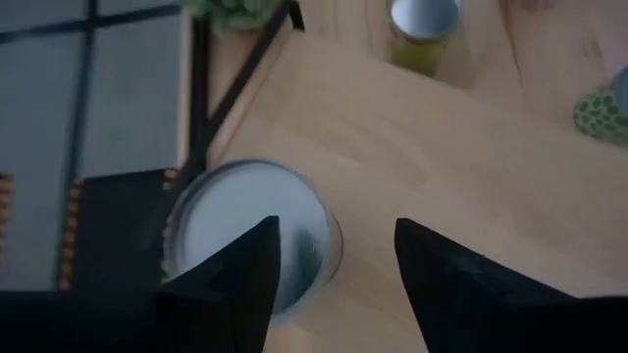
distance from the shelf board at (471, 158) to the spot at (80, 250) is roughly 1574 mm
Along the camera's viewing axis, the spot at (80, 250) is 1311 mm out.
The distance from the camera to the can at (235, 201) is 127 mm.
Along the camera's viewing axis, the shelf board at (471, 158) is 217 mm out.
Comparing the spot at (93, 245) and the spot at (592, 175), the smaller distance from the camera belongs to the spot at (592, 175).
Going straight from the spot at (78, 134) to the can at (235, 201) covers 1722 mm.
The actual distance between the spot at (182, 85) and the spot at (421, 192) is close to 353 mm.
The range offset of the spot at (182, 85) beyond the spot at (421, 192) is 208 mm.
